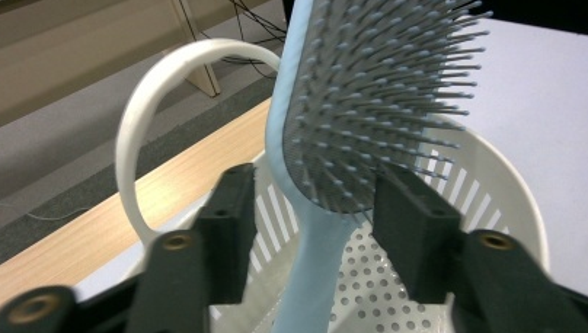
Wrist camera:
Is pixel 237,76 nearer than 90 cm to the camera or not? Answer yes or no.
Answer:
No
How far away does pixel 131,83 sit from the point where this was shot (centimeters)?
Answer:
198.7
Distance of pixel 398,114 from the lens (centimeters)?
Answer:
9.3
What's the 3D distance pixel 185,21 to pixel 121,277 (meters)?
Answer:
1.464
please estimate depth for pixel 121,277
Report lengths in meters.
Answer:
0.227
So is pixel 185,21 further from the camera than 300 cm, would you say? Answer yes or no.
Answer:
No
